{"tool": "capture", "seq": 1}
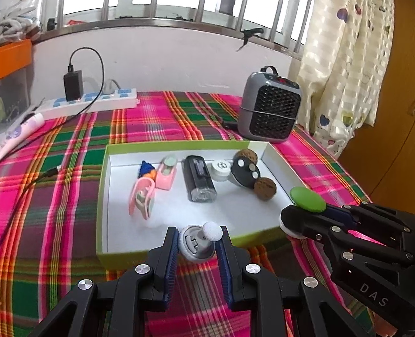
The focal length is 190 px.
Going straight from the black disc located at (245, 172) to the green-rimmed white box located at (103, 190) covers 174mm.
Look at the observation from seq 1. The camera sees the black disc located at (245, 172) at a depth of 250mm.
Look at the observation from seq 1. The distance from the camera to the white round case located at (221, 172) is 241mm.
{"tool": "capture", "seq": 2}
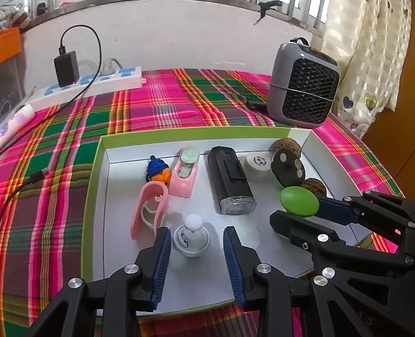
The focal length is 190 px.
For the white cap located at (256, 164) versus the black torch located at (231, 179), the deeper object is the white cap.
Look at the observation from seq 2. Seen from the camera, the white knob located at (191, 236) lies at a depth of 122mm.
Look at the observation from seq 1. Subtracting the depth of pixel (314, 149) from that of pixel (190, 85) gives 167mm.
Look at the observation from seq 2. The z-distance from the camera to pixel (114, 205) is 143mm.
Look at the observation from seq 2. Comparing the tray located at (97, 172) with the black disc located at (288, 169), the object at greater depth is the black disc.
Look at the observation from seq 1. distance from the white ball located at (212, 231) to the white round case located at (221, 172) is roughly 145mm
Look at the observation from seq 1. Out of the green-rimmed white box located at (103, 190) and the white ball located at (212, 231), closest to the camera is the white ball.
